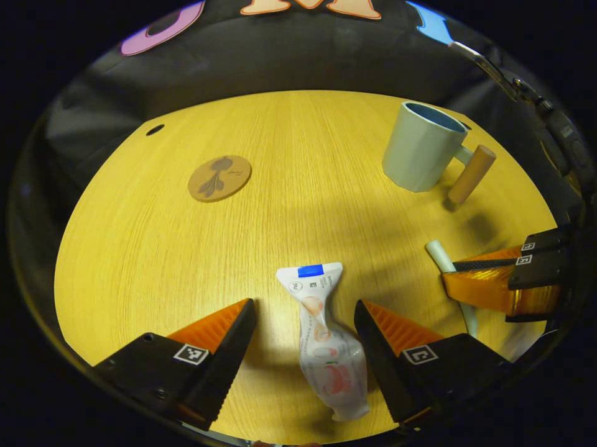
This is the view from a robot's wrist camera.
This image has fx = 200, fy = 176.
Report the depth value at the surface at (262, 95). 42.3 centimeters
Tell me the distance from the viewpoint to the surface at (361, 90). 44.0 centimeters
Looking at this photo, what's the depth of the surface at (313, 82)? 42.0 centimeters
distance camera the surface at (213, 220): 19.4 centimeters
